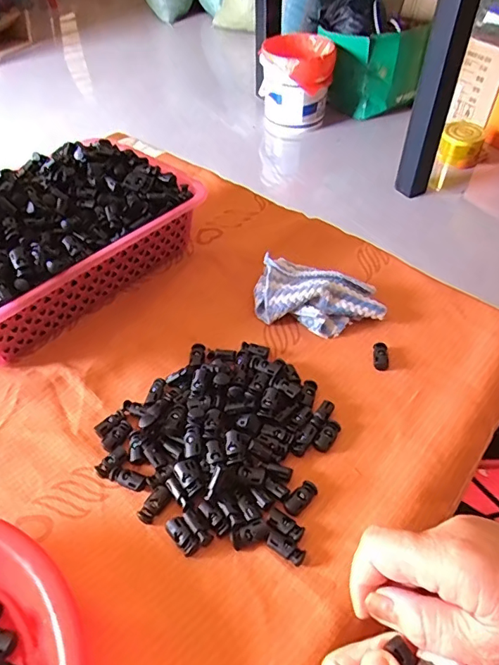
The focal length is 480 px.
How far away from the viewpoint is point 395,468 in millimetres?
378

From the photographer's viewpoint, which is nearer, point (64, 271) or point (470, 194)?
point (64, 271)

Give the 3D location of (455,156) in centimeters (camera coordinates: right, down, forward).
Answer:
(69.0, -59.2, 162.5)

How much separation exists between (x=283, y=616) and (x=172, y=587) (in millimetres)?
76

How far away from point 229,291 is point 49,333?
0.609 feet

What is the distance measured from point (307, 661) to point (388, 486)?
0.133 metres

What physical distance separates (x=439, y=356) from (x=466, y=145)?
4.606 ft

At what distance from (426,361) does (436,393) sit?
0.040 meters

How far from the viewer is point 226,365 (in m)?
0.441

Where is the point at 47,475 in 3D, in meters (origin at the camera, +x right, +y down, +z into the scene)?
(-0.160, 0.113, 0.381)

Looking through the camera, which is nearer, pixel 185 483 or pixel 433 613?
pixel 433 613

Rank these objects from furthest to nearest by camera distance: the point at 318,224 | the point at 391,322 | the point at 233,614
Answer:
the point at 318,224, the point at 391,322, the point at 233,614

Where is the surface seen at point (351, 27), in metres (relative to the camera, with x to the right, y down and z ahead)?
(0.345, -1.029, 1.639)

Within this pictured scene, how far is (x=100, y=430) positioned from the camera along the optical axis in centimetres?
39.7

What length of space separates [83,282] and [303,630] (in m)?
0.347

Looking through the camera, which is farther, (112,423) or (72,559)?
(112,423)

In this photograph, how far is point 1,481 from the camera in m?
0.378

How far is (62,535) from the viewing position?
0.346 metres

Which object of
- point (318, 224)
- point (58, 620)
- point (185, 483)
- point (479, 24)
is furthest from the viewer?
point (479, 24)

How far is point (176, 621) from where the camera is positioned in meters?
0.306

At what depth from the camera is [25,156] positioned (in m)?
2.412

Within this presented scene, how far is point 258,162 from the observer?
1.942 m

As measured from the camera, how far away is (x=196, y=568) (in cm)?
33.0
